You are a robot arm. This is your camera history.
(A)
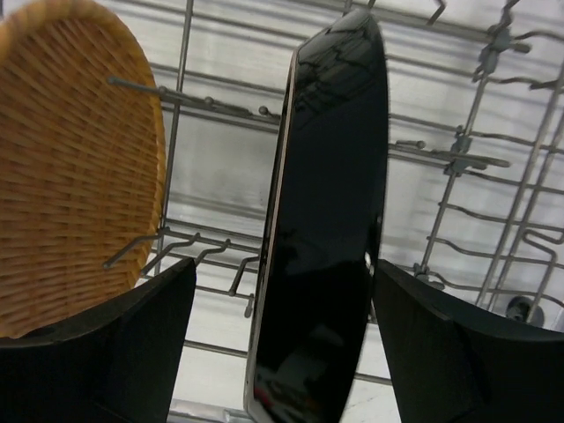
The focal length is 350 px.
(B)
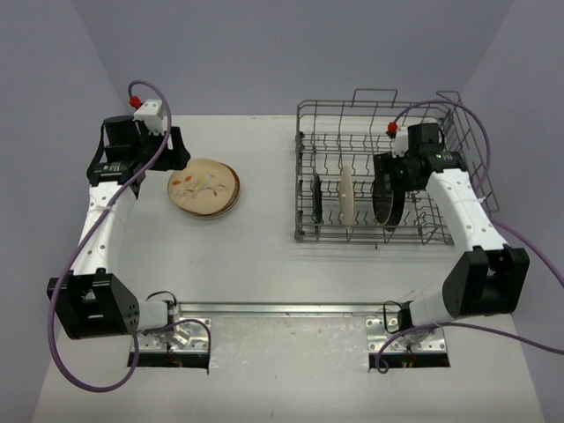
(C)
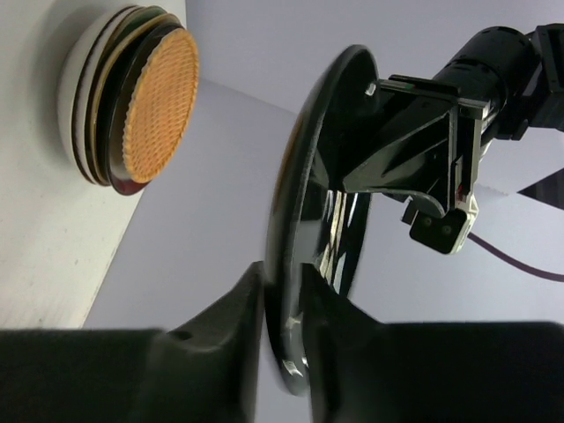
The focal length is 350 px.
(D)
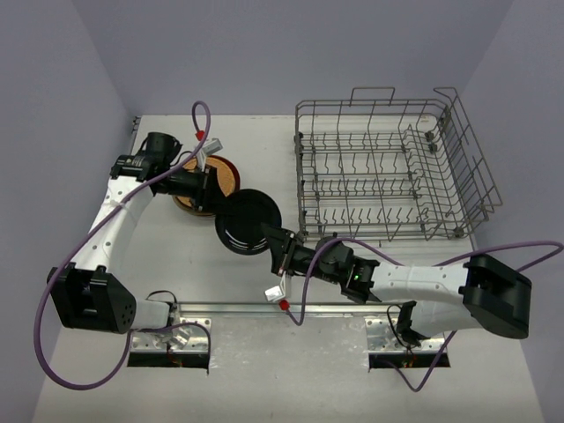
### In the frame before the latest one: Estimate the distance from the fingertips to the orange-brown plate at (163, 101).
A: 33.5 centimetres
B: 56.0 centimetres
A

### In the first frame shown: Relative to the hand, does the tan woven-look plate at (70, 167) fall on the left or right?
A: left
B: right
A

